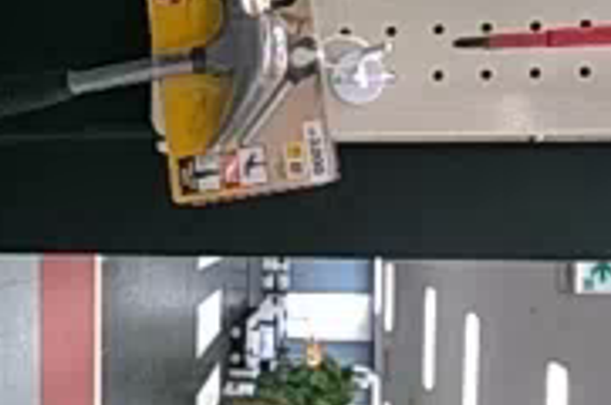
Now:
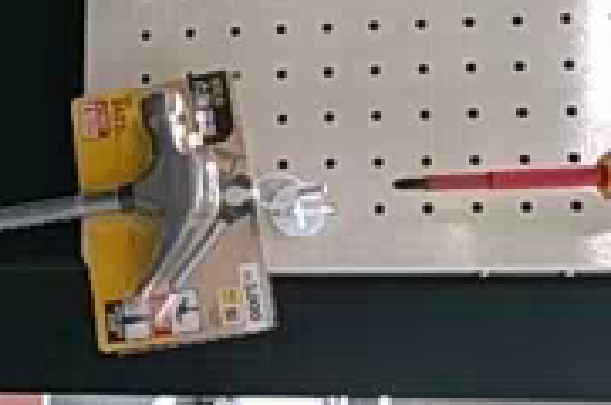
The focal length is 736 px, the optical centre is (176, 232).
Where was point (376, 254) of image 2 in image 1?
[433, 119]
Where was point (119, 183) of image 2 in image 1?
[192, 46]
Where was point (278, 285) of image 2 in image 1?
[339, 148]
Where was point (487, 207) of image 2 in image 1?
[545, 72]
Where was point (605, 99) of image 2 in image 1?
out of view
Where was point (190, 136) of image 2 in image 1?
out of view
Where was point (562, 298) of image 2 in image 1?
out of view
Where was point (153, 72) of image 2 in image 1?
out of view
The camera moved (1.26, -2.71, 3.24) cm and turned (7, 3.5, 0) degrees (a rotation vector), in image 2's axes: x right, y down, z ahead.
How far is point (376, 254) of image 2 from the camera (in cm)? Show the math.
Same point in image 1: (433, 119)
Lens distortion: small
With the camera's turn undone = (433, 119) rotated by (-7, -3.5, 0) degrees = (381, 211)
Disparity in y = 211 − 254 = -43 px
Pixels from centre = 211 − 232 = -21 px
Depth = (focal length × move down − pixels from centre × move ahead) ÷ disparity = (736 × (-2.71) − (-21) × 3.24) ÷ (-43) = (-1994.56 − (-68.04)) ÷ (-43) = -1926.52 ÷ (-43) = 44.8 cm
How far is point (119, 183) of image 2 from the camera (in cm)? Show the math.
Same point in image 1: (192, 46)
Lens distortion: small
With the camera's turn undone = (192, 46) rotated by (-7, -3.5, 0) degrees = (147, 139)
Disparity in y = 139 − 183 = -44 px
Pixels from centre = 139 − 232 = -93 px
Depth = (focal length × move down − pixels from centre × move ahead) ÷ disparity = (736 × (-2.71) − (-93) × 3.24) ÷ (-44) = (-1994.56 − (-301.32)) ÷ (-44) = -1693.24 ÷ (-44) = 38.5 cm
